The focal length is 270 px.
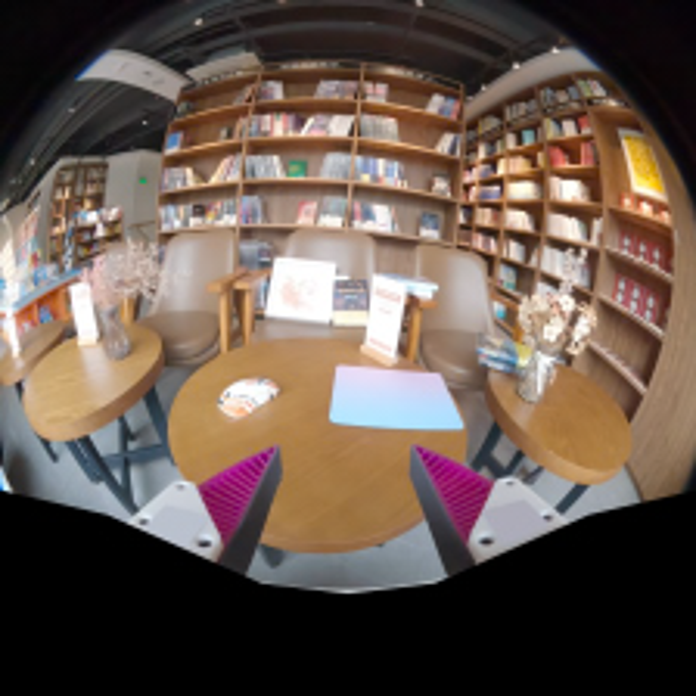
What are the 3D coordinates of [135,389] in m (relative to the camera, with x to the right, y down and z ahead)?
(-0.483, 0.098, 0.466)

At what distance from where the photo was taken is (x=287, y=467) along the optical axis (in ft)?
1.218

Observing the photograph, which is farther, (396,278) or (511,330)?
(511,330)

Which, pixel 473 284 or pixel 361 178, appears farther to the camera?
pixel 361 178

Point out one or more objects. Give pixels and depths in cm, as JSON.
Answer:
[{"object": "round wooden tabletop", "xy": [327, 467], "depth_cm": 38.2}, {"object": "pale blue mat", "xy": [396, 399], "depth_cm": 55.3}]

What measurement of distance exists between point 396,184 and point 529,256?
1.761 metres

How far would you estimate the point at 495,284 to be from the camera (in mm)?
2880

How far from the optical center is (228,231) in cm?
117.8

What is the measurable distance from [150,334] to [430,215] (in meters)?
2.083

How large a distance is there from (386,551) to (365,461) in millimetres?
517

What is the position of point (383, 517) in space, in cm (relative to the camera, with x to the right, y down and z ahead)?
(4.7, 22.5, 30.6)

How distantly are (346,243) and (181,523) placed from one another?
1.290 meters

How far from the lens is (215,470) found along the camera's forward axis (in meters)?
0.338

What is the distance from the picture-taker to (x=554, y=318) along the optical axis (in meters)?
0.452

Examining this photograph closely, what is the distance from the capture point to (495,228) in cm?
274.0

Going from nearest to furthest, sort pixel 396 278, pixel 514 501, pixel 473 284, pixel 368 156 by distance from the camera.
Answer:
pixel 514 501, pixel 396 278, pixel 473 284, pixel 368 156

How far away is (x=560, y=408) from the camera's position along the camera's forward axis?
548 millimetres

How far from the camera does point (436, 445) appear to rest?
17.25 inches
